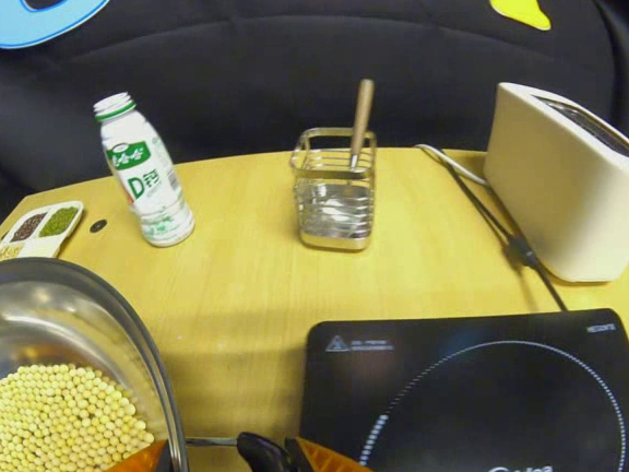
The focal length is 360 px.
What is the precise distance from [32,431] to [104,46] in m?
0.651

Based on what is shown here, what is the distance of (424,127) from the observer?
65.8cm

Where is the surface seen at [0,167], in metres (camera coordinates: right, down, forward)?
(-0.607, -0.197, 0.488)

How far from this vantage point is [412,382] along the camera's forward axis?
19.9cm

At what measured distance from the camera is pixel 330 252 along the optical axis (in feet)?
1.223

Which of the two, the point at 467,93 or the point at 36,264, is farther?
the point at 467,93

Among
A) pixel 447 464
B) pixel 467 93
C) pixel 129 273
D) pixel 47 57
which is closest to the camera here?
pixel 447 464

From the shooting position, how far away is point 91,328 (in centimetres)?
16.5

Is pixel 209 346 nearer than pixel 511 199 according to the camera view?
Yes

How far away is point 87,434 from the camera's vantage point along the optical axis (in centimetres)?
14.0

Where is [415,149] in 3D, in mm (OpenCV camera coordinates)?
(175, -168, 563)

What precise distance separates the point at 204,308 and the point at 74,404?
174 mm

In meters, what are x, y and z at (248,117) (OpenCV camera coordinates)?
(-0.111, -0.257, 0.624)

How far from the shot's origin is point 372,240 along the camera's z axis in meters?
0.384

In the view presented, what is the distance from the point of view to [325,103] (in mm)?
618

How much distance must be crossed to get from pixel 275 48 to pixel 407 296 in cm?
50.3

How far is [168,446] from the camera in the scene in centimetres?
10.2

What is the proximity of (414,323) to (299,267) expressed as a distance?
6.06 inches

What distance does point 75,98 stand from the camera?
1.635 ft

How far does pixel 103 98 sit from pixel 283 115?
339 mm

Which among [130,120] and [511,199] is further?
[511,199]

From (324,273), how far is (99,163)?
21.71 inches

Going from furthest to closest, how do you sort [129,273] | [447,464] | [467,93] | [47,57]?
[467,93] > [47,57] > [129,273] > [447,464]
